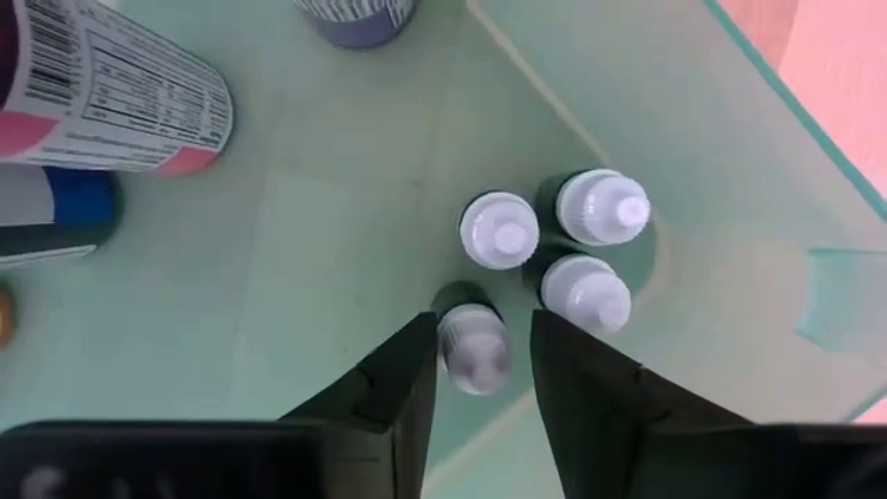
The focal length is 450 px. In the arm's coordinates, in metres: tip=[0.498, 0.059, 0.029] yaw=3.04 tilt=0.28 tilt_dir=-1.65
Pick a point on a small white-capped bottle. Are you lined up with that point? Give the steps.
Small white-capped bottle: pixel (473, 344)
Going straight down, the gripper lands at: (488, 332)
Error right in the picture ≈ -0.004 m
Error up in the picture ≈ 0.001 m
Picture right, in the arm's axes = (cos(yaw), sin(yaw)) = (cos(3.04), sin(3.04)) = (-0.995, 0.101)
Picture up, in the arm's axes = (-sin(yaw), cos(yaw)) = (-0.101, -0.995)
Move = error right * picture right + error up * picture up = -0.004 * (-0.995, 0.101) + 0.001 * (-0.101, -0.995) = (0.004, -0.001) m
Goal = tip + move = (0.498, 0.059) + (0.004, -0.001) = (0.502, 0.058) m
Length of the move = sqrt(0.004^2 + (-0.001)^2) = 0.004 m
Lined up (within 0.02 m)? 0.004 < 0.02, so yes
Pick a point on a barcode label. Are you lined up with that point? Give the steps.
Barcode label: pixel (53, 53)
Going straight down, the gripper lands at: (488, 332)
Error right in the picture ≈ -0.071 m
Error up in the picture ≈ 0.053 m
Picture right, in the arm's axes = (cos(yaw), sin(yaw)) = (cos(3.04), sin(3.04)) = (-0.995, 0.101)
Picture up, in the arm's axes = (-sin(yaw), cos(yaw)) = (-0.101, -0.995)
Move = error right * picture right + error up * picture up = -0.071 * (-0.995, 0.101) + 0.053 * (-0.101, -0.995) = (0.065, -0.060) m
Goal = tip + move = (0.498, 0.059) + (0.065, -0.060) = (0.563, -0.001) m
Length of the move = sqrt(0.065^2 + (-0.060)^2) = 0.088 m
Lined up (within 0.02 m)? 0.088 >= 0.02, so no
